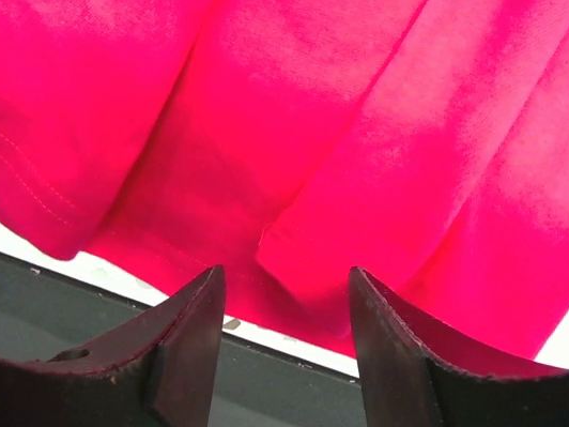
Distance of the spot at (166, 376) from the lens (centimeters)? 7.9
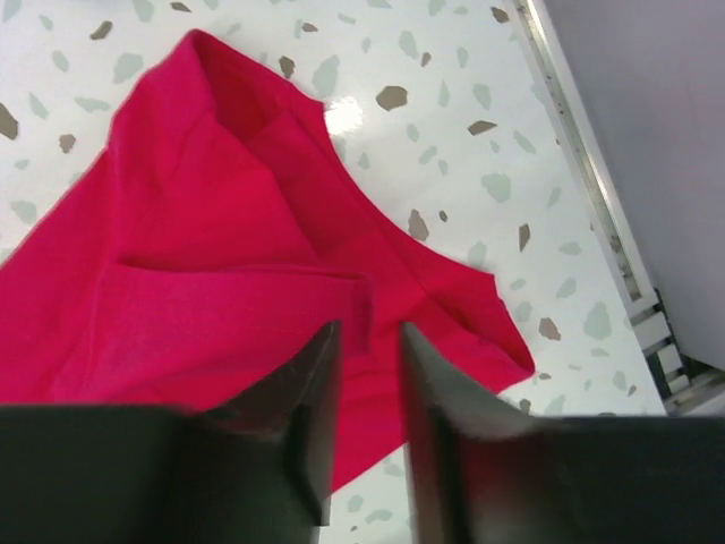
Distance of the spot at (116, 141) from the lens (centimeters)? 24.3
